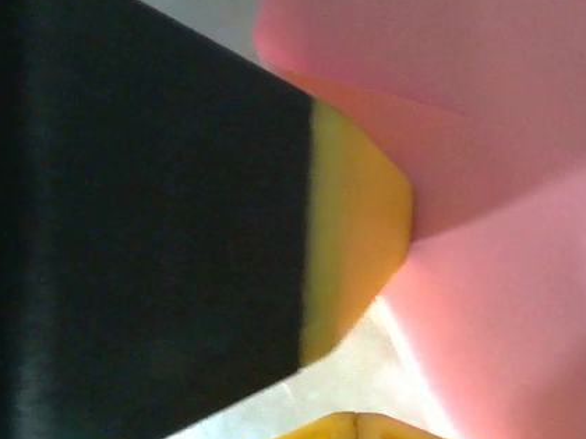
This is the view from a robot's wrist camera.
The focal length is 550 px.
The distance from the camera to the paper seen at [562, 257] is 8.8 centimetres.
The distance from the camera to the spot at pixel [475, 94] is 9.4 centimetres.
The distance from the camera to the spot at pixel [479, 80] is 9.3 centimetres.
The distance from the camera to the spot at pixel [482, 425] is 10.0 centimetres.
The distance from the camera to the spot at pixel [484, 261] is 9.6 centimetres.
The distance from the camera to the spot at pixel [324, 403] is 12.3 centimetres.
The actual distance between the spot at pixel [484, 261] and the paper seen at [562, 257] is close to 1.4 centimetres.
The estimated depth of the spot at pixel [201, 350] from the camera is 6.6 centimetres.
